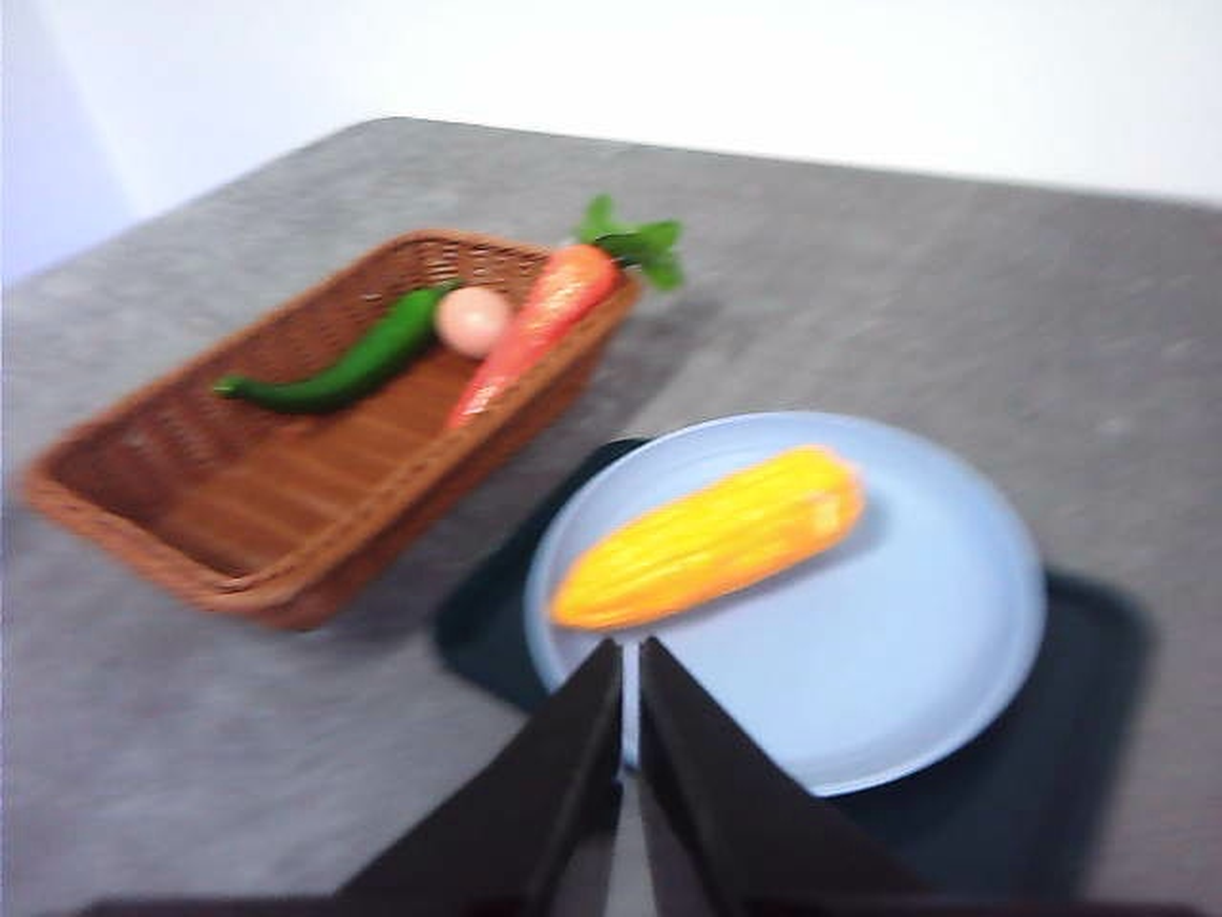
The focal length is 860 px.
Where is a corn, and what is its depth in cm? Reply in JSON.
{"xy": [718, 539], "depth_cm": 34.6}
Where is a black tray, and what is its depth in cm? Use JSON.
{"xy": [999, 820], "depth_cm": 29.0}
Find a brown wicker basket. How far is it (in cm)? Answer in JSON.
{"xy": [260, 514], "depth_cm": 45.1}
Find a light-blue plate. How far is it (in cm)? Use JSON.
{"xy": [875, 654], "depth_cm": 34.2}
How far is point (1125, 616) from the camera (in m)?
0.342
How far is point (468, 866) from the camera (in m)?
0.068
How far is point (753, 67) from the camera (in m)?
0.728
